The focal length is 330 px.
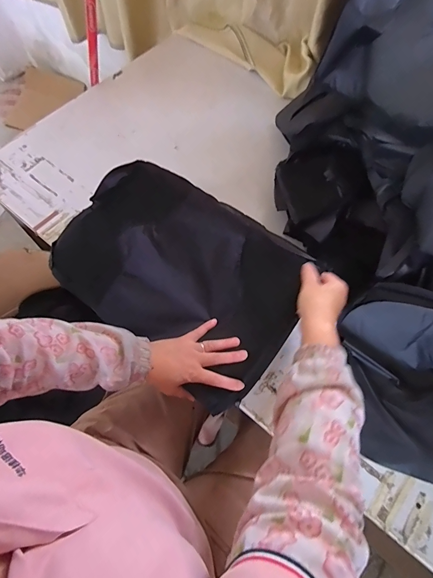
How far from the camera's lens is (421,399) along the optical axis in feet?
1.755

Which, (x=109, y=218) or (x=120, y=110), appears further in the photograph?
(x=120, y=110)

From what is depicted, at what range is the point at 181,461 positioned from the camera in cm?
59.6

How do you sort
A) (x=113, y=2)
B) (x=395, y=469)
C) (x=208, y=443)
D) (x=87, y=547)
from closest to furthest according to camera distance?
(x=87, y=547) < (x=395, y=469) < (x=208, y=443) < (x=113, y=2)

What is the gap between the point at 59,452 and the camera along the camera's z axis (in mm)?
308

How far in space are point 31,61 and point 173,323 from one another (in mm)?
2292

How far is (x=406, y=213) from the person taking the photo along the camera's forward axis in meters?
0.513

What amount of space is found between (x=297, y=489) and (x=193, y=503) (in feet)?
1.037

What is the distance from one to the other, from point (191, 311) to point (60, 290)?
2.138 feet

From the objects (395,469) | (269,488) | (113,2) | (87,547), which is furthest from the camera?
(113,2)

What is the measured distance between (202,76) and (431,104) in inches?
24.63

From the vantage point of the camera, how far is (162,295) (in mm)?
574

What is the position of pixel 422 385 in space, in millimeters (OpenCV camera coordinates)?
(338, 158, 542)

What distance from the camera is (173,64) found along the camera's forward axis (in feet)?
3.010

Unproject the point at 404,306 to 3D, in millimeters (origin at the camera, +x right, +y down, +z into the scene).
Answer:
(296, 28, 520)

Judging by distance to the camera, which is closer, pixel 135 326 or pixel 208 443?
pixel 135 326

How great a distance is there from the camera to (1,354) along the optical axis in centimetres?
36.6

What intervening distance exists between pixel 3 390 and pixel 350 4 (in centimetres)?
72.1

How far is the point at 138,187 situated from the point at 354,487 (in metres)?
0.546

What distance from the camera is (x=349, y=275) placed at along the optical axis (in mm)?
550

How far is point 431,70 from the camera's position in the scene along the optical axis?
18.35 inches

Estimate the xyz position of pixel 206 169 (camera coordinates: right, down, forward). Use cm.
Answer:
(-2.4, -27.4, 76.0)

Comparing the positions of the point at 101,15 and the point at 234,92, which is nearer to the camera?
the point at 234,92
